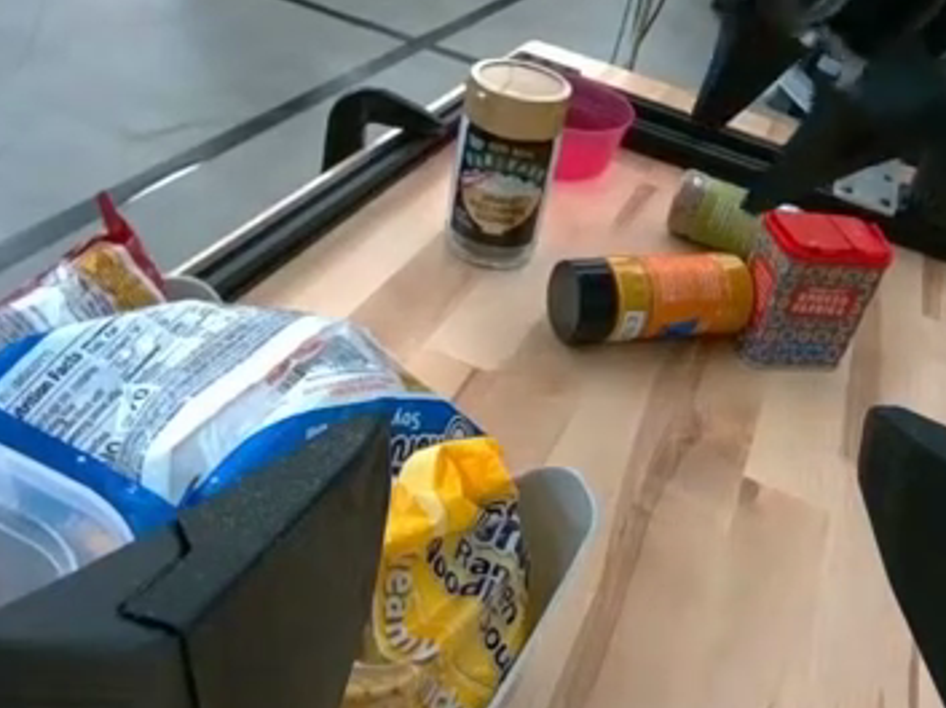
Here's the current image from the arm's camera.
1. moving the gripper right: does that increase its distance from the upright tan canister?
Yes
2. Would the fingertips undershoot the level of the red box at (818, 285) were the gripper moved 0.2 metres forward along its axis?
Yes
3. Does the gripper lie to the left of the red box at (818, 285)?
Yes
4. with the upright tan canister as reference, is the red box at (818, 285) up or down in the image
Down
